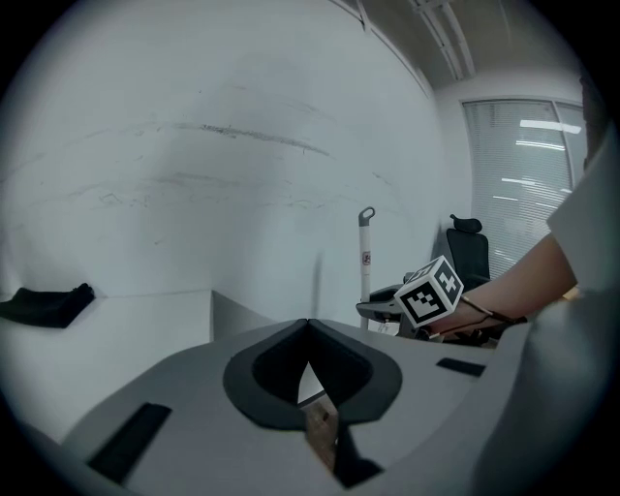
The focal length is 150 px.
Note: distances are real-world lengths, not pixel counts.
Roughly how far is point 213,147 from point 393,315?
1.474 feet

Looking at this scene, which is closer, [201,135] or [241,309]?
[201,135]

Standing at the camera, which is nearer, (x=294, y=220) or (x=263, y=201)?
(x=263, y=201)

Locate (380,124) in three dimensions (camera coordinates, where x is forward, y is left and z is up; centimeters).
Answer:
(41.7, -26.5, 46.2)

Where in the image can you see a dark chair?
[468,255]

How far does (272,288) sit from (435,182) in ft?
4.314

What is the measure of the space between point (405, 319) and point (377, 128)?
59.7 centimetres

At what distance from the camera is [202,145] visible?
0.194m

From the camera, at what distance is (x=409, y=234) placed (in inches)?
26.95

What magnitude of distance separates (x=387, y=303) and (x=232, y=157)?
40.6 centimetres

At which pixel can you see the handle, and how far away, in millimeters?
(364, 255), 289 millimeters

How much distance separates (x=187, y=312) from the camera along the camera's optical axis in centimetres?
18.0

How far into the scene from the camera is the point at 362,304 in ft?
0.957

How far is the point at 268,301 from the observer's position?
33.1 centimetres

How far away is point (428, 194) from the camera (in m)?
0.781

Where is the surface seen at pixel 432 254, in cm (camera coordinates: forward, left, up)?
(109.7, -112.0, -5.8)

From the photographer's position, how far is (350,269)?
1.524ft

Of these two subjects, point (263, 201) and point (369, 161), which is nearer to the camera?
point (263, 201)

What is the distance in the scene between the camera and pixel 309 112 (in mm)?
280
